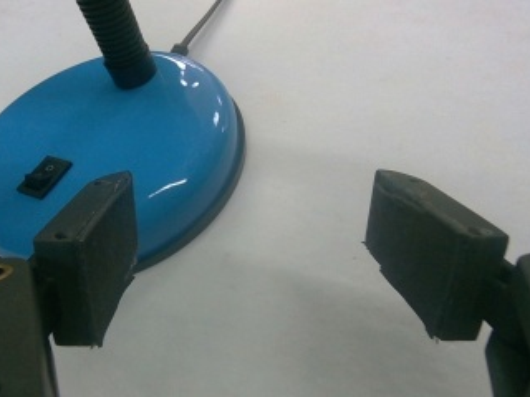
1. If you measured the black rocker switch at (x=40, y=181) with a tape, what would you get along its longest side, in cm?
2.1 cm
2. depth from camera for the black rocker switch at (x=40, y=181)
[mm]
152 mm
